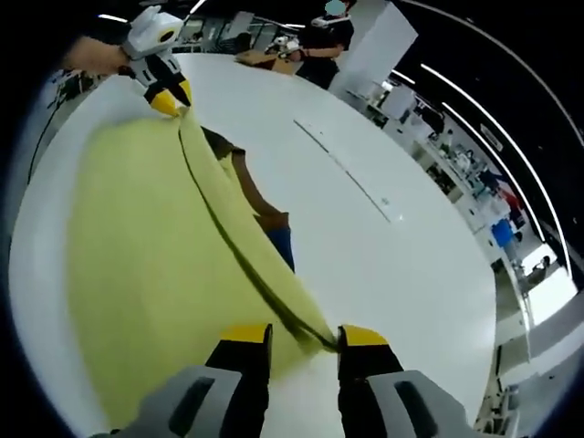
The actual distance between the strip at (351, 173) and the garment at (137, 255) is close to 32 cm.
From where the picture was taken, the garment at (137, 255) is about 11 cm away.
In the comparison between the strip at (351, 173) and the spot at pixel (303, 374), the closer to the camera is the spot at pixel (303, 374).
